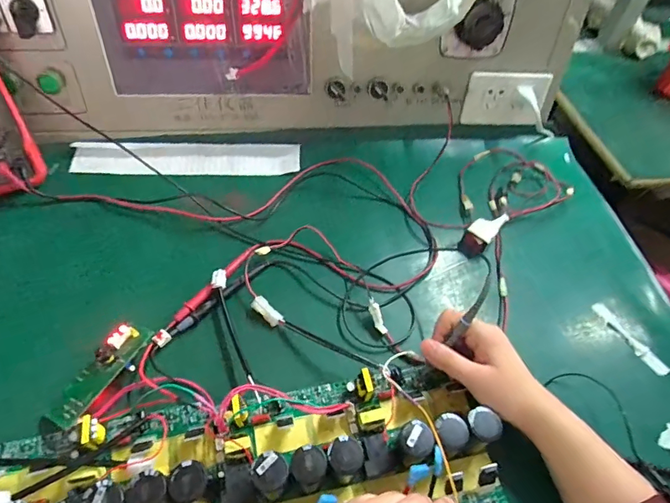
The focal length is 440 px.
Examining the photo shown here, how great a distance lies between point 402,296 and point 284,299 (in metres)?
0.134

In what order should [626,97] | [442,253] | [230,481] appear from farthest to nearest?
[626,97]
[442,253]
[230,481]

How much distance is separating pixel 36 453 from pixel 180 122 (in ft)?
1.365

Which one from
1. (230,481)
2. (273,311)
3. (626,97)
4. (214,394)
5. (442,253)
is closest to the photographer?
(230,481)

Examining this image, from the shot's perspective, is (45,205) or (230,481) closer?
(230,481)

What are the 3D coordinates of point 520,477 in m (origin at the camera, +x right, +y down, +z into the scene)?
(0.165, 0.201, 0.388)

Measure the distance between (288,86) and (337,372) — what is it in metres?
0.377

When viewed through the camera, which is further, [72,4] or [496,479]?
[72,4]

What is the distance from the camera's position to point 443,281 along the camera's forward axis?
0.516 meters

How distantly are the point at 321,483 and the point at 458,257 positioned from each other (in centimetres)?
30.0

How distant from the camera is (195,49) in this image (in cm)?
54.0

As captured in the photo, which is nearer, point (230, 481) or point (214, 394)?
point (230, 481)

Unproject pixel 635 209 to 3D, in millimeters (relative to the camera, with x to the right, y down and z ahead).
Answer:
(712, -100, 1035)

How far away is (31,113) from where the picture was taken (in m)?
0.555

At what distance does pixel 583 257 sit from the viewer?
0.543 meters

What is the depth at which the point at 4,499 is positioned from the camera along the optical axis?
1.084ft

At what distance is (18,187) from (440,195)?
0.566m

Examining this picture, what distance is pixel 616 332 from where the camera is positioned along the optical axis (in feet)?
1.593

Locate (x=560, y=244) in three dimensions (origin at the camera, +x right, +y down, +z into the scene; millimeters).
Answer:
(290, -10, 560)

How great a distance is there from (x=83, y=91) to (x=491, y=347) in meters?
0.564

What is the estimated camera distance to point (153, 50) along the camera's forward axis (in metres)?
0.536

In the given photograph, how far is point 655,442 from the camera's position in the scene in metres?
0.425

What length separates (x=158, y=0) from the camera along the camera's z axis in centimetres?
50.5
